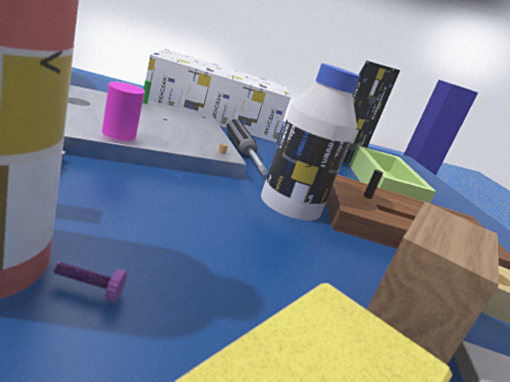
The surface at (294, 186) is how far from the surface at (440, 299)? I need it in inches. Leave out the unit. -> 5.8
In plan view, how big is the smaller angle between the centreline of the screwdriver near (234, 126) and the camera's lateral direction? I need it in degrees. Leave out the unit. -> 74
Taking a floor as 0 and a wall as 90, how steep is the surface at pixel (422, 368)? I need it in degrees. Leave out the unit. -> 0
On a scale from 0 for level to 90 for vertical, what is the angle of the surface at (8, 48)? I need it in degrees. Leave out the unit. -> 88
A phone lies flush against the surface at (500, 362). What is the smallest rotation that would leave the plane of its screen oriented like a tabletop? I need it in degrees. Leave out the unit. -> 0
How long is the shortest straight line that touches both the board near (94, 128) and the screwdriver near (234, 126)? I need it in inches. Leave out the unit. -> 0.5
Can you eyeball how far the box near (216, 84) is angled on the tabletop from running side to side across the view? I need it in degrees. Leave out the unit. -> 0
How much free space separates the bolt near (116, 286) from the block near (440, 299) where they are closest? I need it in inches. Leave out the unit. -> 4.6
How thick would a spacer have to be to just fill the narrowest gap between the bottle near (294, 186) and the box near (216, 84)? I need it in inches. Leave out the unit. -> 5.7
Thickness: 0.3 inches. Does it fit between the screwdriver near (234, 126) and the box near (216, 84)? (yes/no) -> Yes
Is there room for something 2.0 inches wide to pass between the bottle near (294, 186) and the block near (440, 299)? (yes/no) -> Yes
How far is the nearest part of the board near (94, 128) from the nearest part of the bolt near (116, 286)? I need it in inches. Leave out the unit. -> 5.6
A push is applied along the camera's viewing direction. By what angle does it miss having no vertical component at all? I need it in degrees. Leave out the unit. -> 23
